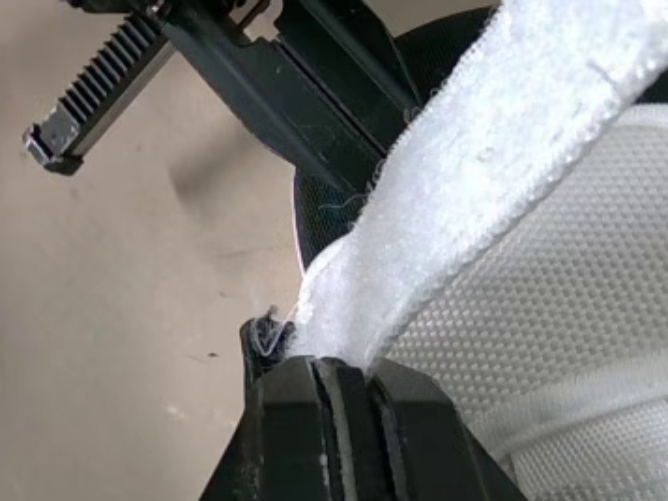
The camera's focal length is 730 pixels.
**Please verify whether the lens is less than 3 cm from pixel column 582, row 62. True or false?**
false

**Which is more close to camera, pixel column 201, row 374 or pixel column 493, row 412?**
pixel column 493, row 412

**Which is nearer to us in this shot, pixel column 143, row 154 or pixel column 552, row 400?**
pixel column 552, row 400

